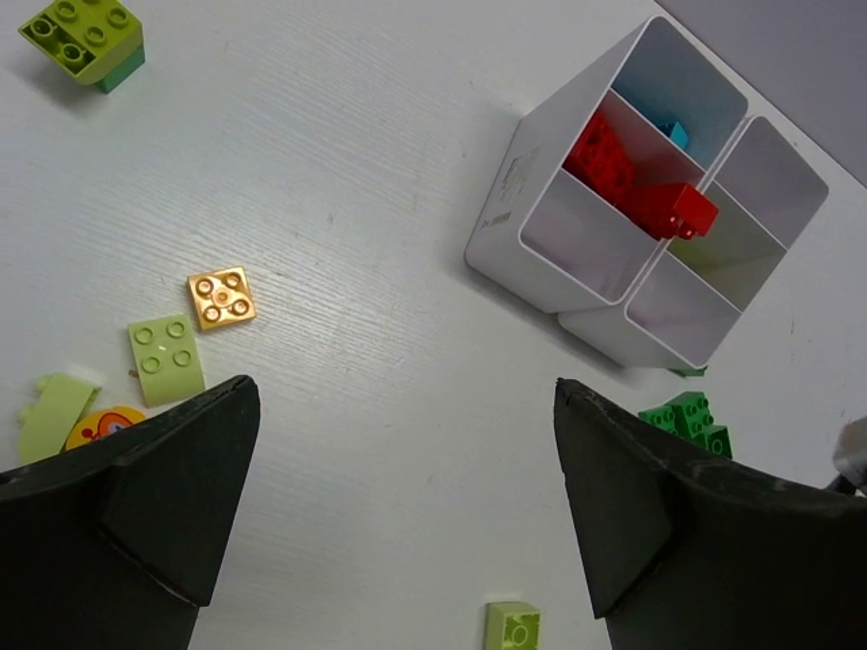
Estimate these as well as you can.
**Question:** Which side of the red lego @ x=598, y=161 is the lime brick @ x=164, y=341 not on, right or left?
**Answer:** right

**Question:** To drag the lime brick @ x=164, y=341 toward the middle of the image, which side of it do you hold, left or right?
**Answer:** right

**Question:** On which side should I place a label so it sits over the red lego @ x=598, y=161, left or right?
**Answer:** right

